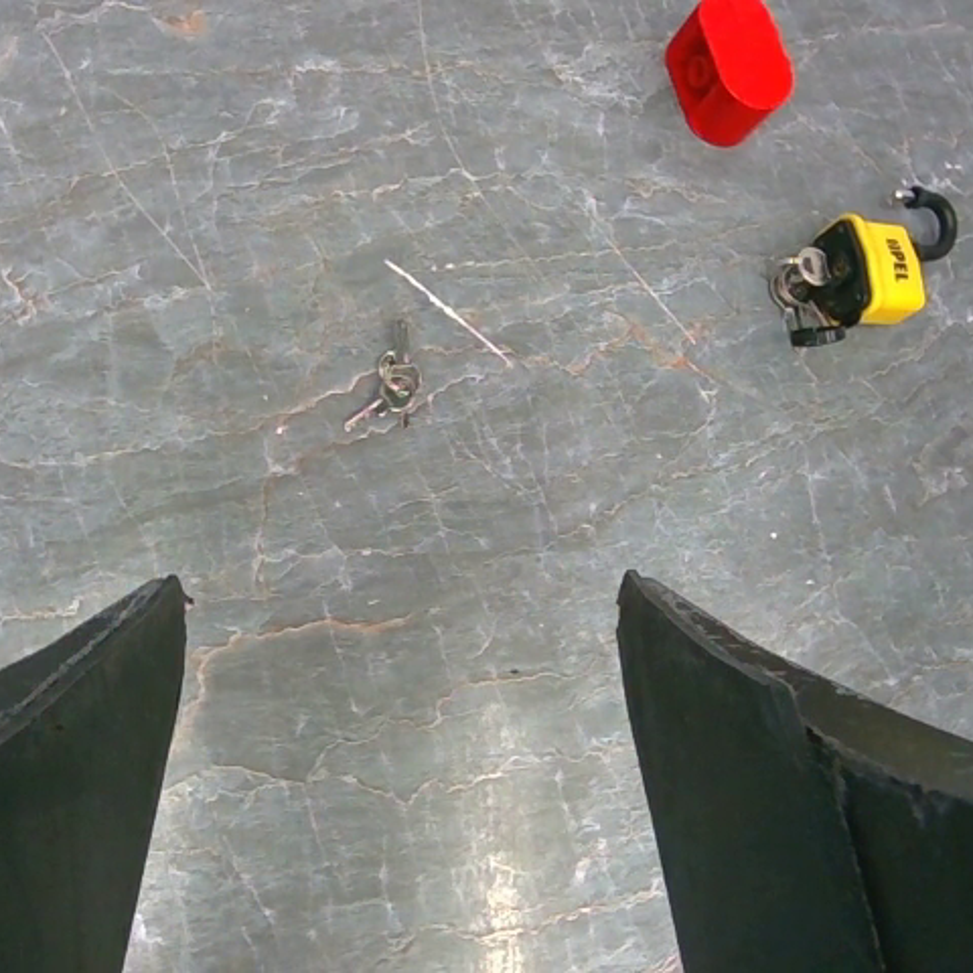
(1) Is the padlock at (852, 282) too far for the gripper's fingertips, given they can travel 10 cm at most?
Options: Yes | No
Solution: Yes
(2) Does the padlock at (852, 282) need to move down or up in the image so that it reaches the red rounded plastic block at (726, 59)?
Options: up | down
Solution: up
(3) As pictured, is the red rounded plastic block at (726, 59) to the right or the left of the gripper fingers?
Options: right | left
Solution: right
(4) With a forward move of 80 cm, do the fingertips end up beyond where they'd be level with the red rounded plastic block at (726, 59)?
Options: Yes | No
Solution: Yes
